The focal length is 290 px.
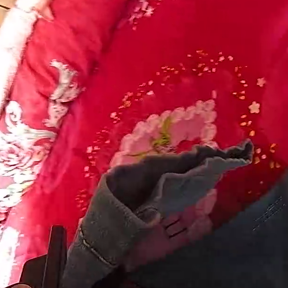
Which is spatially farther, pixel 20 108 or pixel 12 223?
pixel 12 223

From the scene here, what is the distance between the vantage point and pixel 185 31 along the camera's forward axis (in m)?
0.401

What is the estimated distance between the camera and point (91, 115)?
1.843 ft

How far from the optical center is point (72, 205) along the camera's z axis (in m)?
0.508

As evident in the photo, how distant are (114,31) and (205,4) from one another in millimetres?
267

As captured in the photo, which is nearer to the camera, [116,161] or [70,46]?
[116,161]

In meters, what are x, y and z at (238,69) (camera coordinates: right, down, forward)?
(0.108, -0.080, 0.304)

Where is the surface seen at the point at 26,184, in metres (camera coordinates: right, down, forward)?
(-0.304, 0.106, 0.707)

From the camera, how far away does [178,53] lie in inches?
15.78

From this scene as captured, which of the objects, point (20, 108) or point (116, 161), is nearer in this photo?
point (116, 161)

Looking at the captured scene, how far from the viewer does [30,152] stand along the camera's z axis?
653mm

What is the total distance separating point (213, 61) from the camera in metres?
0.340

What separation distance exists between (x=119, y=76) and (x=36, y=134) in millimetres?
253

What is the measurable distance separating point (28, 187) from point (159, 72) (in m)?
0.495

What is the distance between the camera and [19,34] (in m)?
0.545

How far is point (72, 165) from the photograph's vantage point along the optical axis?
0.556 metres

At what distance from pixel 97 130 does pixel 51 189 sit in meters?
0.188

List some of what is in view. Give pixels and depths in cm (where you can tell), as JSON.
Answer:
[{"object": "quilt", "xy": [72, 23], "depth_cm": 52.3}, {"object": "jeans", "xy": [275, 268]}]
